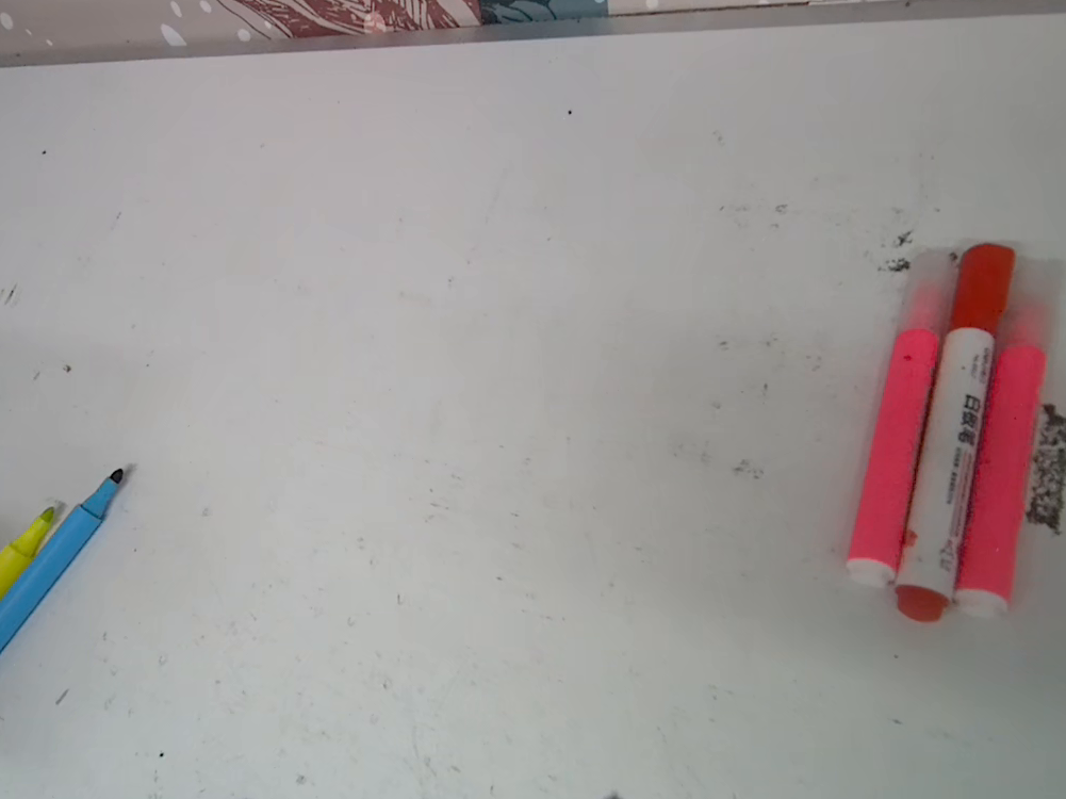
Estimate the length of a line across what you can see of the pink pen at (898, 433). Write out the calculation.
True span ≈ 13.7 cm
Edges: (869, 585), (933, 251)
Span in pixels = √((933 - 869)² + (585 - 251)²) = 340 px
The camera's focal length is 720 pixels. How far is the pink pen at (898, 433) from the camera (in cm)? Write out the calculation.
Distance from the camera = focal length · true span / span in pixels = 720 · 13.7 / 340 = 29.0 cm
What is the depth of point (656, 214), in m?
0.36
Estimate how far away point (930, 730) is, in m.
0.24
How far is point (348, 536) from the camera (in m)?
0.34
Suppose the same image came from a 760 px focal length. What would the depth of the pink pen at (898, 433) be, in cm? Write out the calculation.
Distance from the camera = focal length · true span / span in pixels = 760 · 13.7 / 340 = 30.6 cm
